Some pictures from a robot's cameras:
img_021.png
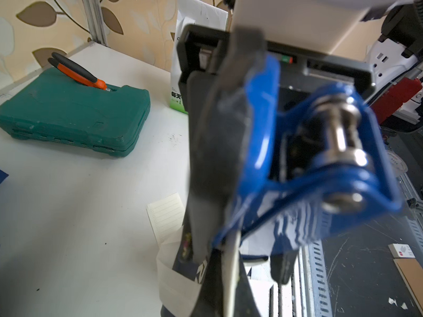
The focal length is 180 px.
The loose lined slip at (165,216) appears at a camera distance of 37.5 centimetres.
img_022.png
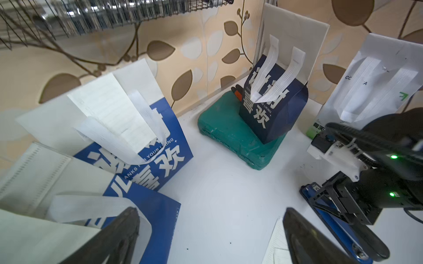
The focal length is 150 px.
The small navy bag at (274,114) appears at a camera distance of 31.9 centimetres.
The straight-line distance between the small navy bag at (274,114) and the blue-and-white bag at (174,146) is 24.0 centimetres.
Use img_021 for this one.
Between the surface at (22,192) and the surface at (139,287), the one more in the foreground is the surface at (139,287).
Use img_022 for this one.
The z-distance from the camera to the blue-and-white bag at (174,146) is 35.6 centimetres.
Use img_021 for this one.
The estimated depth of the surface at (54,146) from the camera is 41.4 centimetres.
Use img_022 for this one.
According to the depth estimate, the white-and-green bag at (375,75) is 31.8 centimetres from the camera.
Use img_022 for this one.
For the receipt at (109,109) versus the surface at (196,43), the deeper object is the surface at (196,43).
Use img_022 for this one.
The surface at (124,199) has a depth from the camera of 20.3 centimetres.
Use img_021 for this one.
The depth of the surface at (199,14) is 40.2 centimetres.
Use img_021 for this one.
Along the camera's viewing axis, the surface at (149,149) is 46.0 centimetres out.
